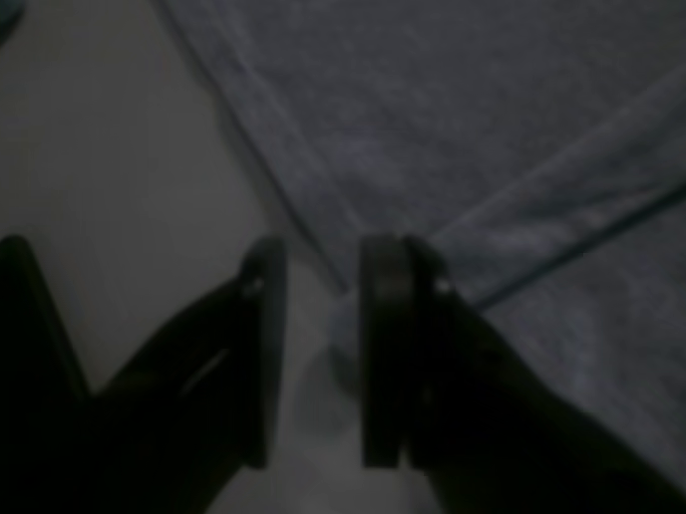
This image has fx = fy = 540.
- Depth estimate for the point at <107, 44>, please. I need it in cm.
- Depth: 31.9 cm.
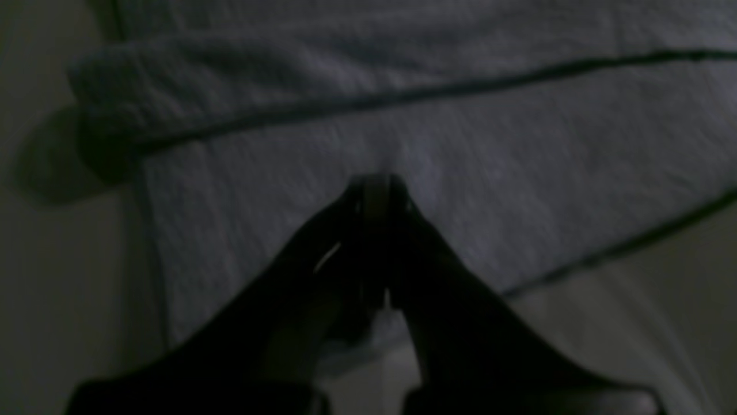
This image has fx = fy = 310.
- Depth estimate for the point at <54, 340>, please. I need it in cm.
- Depth: 11.7 cm.
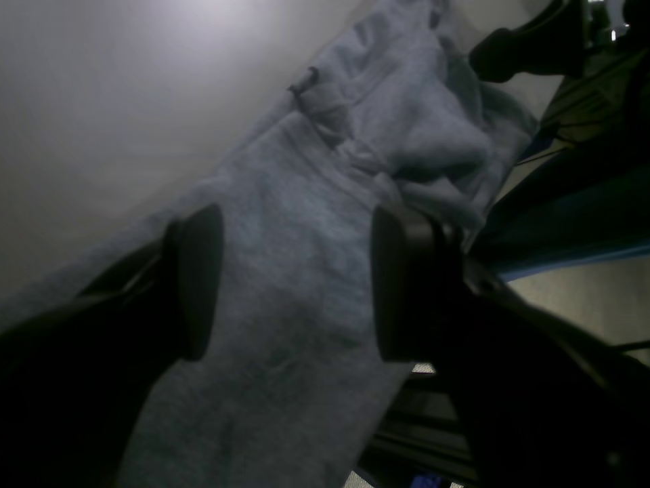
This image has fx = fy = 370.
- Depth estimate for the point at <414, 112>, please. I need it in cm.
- Depth: 29.3 cm.
